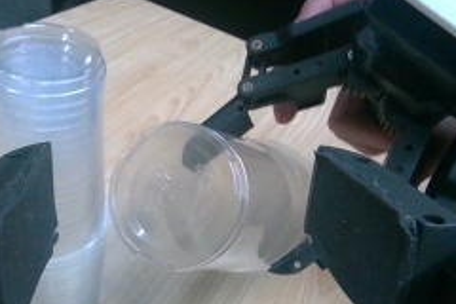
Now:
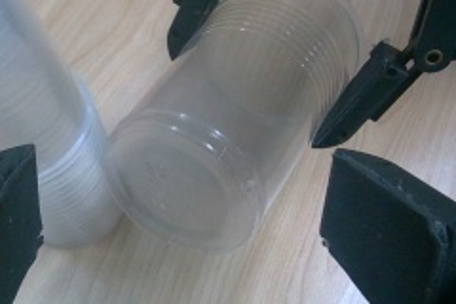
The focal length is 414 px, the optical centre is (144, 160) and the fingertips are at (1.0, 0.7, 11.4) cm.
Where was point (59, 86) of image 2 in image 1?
[94, 197]
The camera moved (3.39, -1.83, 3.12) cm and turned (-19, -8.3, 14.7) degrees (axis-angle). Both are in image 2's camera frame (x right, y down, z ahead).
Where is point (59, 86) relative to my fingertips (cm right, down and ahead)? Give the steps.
Same point in image 1: (94, 197)
Lens distortion: small
Corrected for the turn = (94, 197) rotated by (19, 8.3, -14.7) degrees = (147, 63)
Parallax in x = 147 - 59 = 88 px
Pixels from centre = 147 - 144 = 3 px
Depth = (focal length * move right - pixels from centre * move ahead) / parallax = (414 * 3.39 - 3 * 3.12) / 88 = (1403.46 - 9.36) / 88 = 1394.1 / 88 = 15.8 cm
Right of the camera = (x - centre x) * depth / focal length = (59 - 144) * 15.8 / 414 = -3.2 cm
Down from the camera = (y - centre y) * depth / focal length = (86 - 160) * 15.8 / 414 = -2.8 cm
Offset = (right, down, depth) - fingertips = (-3.2, -2.8, 15.8) - (1.0, 0.7, 11.4) = (-4.2, -3.5, 4.4) cm
Would closing now pinch that exact spot? no
